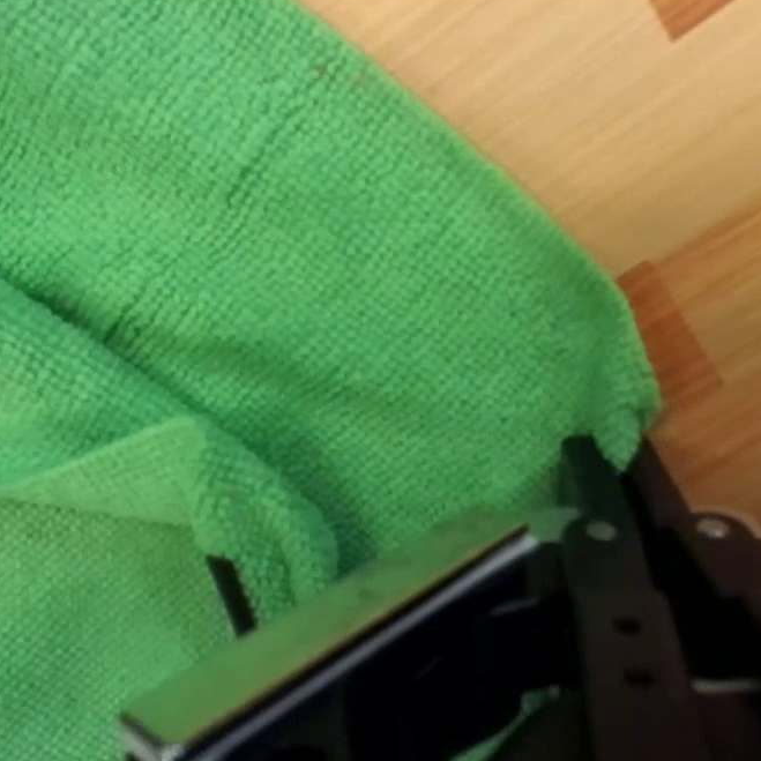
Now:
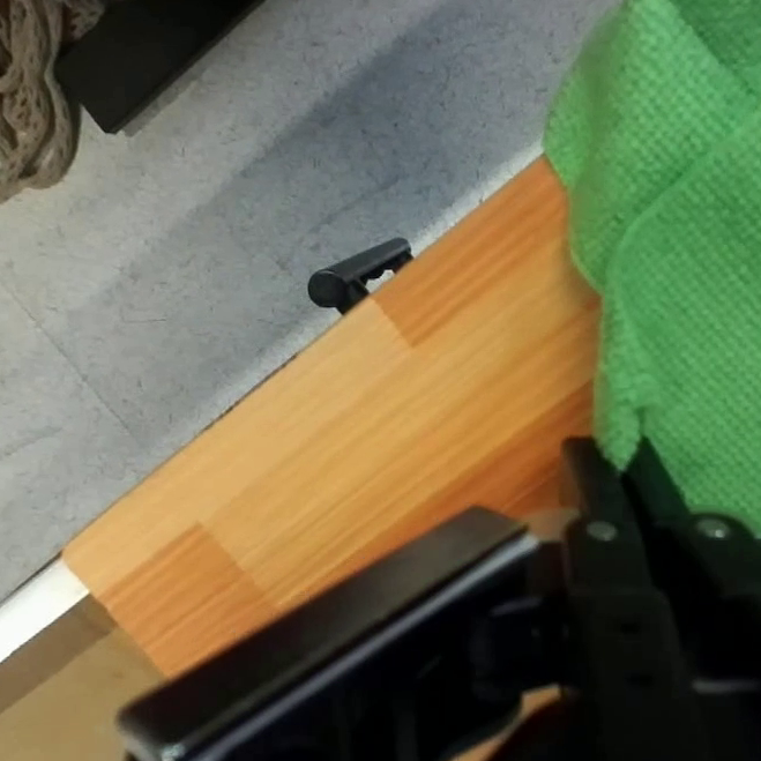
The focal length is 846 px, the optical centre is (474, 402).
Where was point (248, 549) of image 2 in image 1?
out of view
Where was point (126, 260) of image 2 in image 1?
out of view
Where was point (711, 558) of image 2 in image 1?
on the gripper
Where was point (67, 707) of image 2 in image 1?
out of view
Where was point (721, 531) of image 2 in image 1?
on the gripper
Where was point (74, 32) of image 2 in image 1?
out of view
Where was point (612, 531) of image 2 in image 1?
on the gripper
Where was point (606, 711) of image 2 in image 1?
on the gripper
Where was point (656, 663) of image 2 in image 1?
on the gripper
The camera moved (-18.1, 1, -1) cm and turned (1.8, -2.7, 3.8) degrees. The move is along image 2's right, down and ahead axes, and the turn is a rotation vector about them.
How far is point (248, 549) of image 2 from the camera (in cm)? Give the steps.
Same point in image 1: out of view, so can't triangulate
Depth by eye ≈ 21.7 cm
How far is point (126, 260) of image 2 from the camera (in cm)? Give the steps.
Same point in image 1: out of view, so can't triangulate
Depth by eye ≈ 82.7 cm
